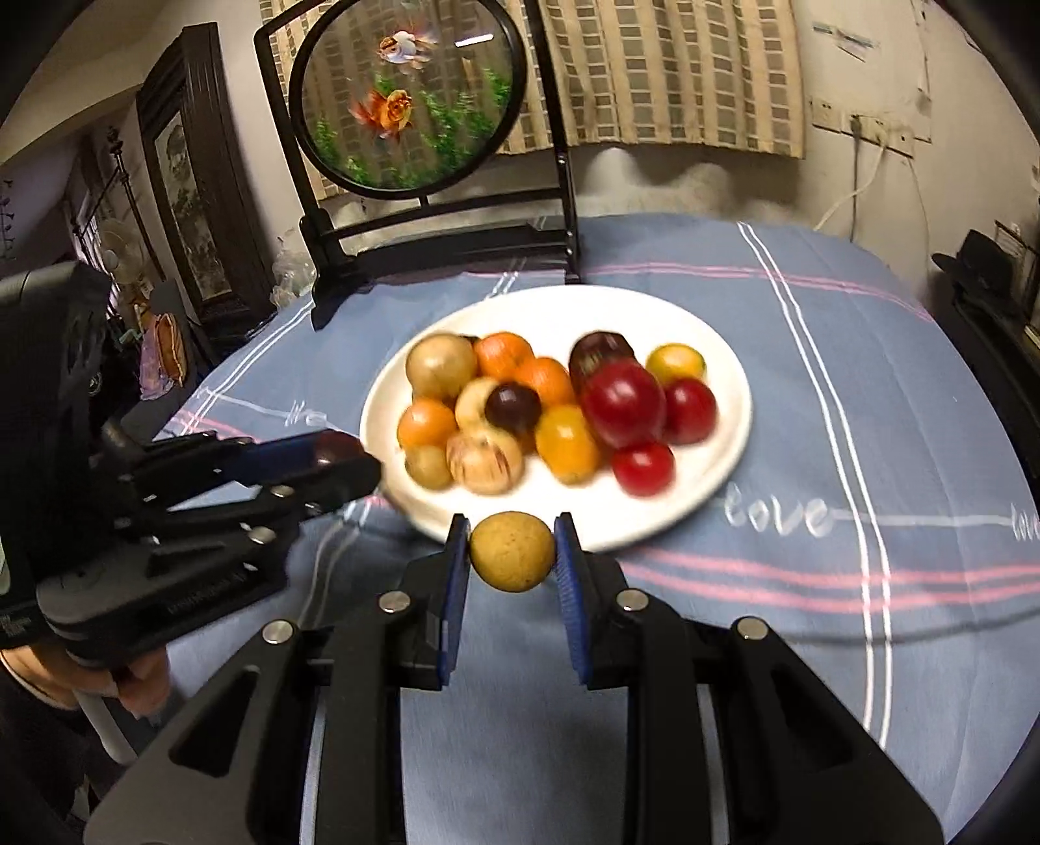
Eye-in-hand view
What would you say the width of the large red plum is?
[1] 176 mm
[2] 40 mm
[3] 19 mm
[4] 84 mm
[2]
